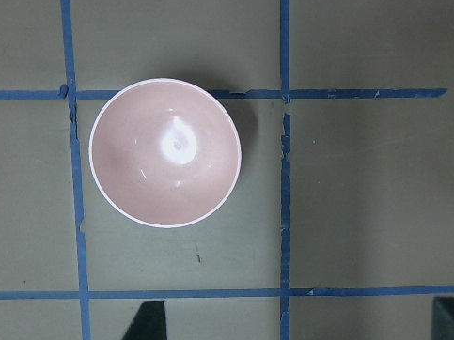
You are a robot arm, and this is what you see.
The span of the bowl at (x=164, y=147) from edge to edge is 0.148 m.
